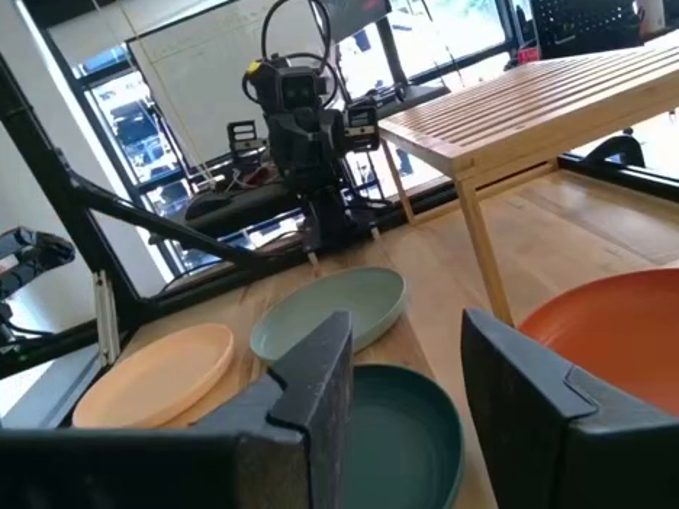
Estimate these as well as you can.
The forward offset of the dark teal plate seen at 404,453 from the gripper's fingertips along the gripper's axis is 0.150 meters.
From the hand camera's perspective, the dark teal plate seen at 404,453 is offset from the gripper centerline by 0.183 meters down.
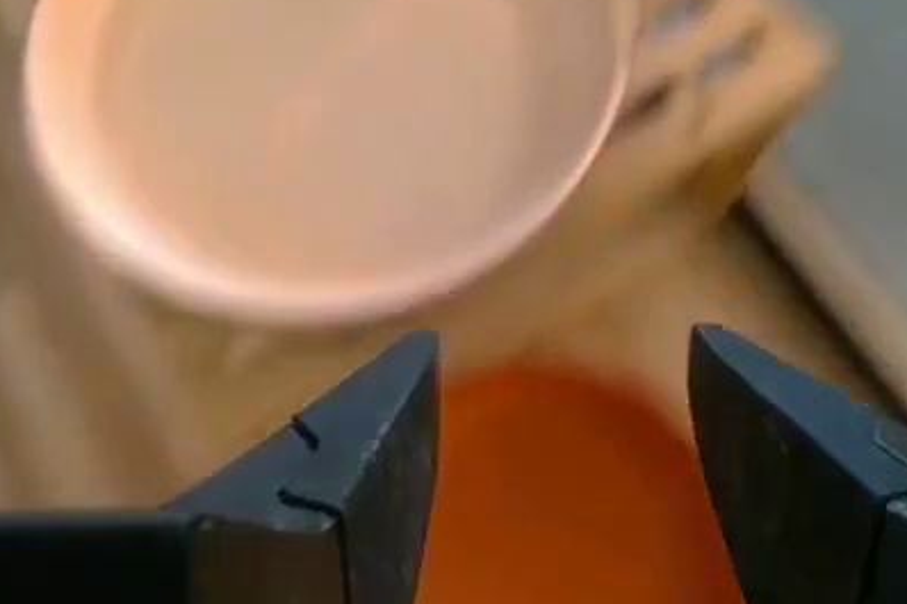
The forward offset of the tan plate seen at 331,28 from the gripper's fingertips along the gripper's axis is 0.162 meters.
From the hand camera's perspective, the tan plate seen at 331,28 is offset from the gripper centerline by 0.032 meters up.
